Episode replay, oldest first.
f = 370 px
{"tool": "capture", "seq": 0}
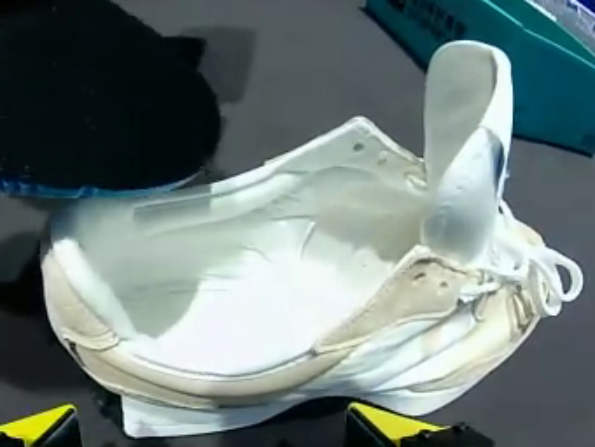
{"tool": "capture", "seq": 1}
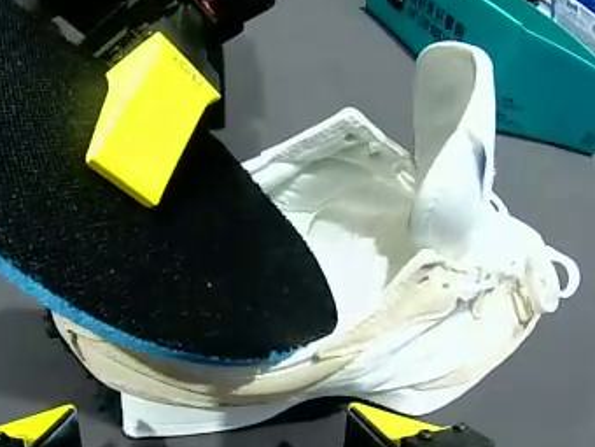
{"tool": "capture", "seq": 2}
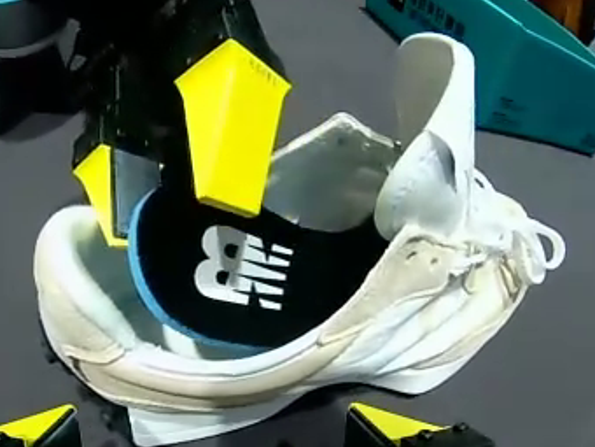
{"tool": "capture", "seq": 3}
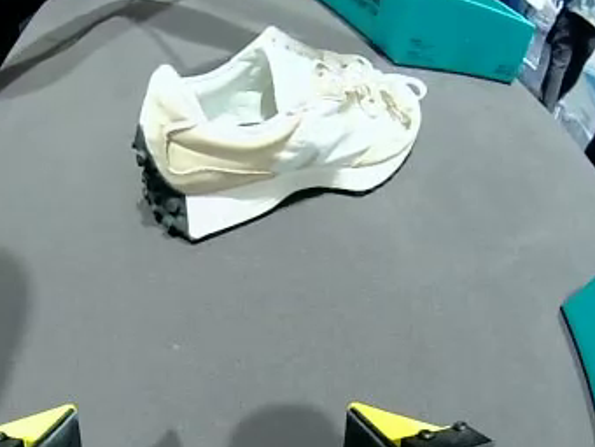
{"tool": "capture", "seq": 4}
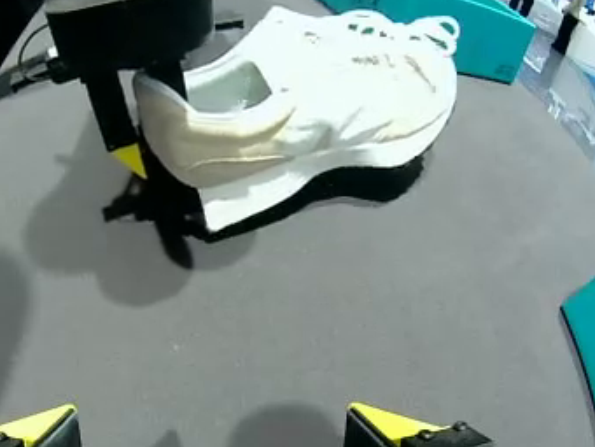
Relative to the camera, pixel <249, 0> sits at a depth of 65.6 cm.
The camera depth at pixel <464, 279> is 29.7 cm.
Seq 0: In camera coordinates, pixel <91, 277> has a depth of 8.8 cm.
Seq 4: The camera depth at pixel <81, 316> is 22.0 cm.
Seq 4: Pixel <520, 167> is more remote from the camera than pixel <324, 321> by 18.0 cm.
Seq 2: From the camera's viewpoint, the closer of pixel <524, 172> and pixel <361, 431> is pixel <361, 431>.
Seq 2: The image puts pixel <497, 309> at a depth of 17.7 cm.
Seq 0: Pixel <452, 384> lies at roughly 16.9 cm from the camera.
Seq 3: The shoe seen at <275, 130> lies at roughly 25.0 cm from the camera.
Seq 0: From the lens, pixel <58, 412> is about 7.9 cm away.
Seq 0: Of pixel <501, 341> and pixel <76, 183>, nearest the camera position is pixel <76, 183>.
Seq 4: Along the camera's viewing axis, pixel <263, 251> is 27.9 cm out.
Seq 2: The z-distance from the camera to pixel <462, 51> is 9.7 cm.
